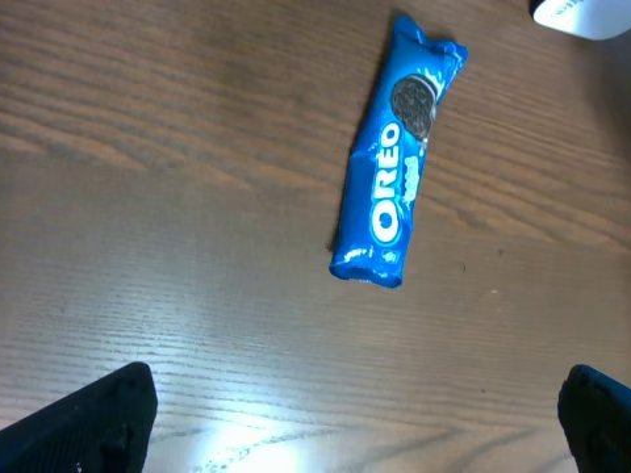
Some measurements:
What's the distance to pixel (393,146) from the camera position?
30.4 cm.
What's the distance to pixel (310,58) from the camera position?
31.8 cm.
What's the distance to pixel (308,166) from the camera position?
32.4 cm.
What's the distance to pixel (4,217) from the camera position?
29.1 cm.
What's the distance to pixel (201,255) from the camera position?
31.6 cm.
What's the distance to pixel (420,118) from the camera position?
30.2 cm.
